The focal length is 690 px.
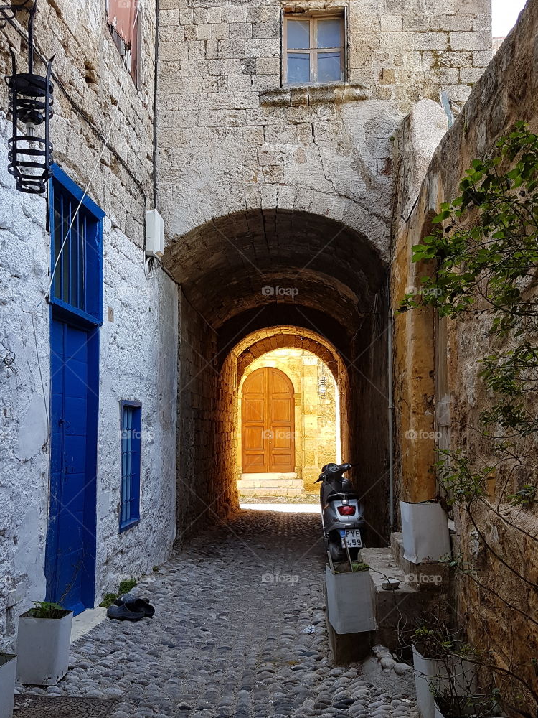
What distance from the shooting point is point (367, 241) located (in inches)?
279

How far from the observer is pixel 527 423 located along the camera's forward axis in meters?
2.20

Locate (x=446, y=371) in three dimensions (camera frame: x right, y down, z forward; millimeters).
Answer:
(1216, 88, 4713)

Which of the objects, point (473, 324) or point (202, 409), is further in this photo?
point (202, 409)

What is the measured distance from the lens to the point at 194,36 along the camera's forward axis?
296 inches

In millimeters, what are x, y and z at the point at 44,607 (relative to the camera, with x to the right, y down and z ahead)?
(-1202, 1333, 3619)

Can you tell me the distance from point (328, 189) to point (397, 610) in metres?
4.50

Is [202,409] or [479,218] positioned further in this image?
[202,409]

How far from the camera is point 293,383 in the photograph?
19.3 meters

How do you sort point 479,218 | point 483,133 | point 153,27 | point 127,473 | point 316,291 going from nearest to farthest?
point 479,218 < point 483,133 < point 127,473 < point 153,27 < point 316,291

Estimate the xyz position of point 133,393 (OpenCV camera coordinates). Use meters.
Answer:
(-1.24, 0.32, 6.30)

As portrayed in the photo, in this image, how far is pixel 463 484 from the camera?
251cm

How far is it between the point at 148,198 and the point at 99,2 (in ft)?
6.17

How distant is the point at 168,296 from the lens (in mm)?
7805

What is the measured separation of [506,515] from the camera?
2.75 meters

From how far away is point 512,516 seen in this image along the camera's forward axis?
2693 mm

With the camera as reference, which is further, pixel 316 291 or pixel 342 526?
pixel 316 291

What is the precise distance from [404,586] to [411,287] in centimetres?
224

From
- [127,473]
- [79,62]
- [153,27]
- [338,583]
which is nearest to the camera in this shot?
[338,583]

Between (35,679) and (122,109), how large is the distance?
473cm

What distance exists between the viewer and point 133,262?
641cm

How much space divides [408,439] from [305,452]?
13242mm

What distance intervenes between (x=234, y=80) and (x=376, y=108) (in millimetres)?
1526
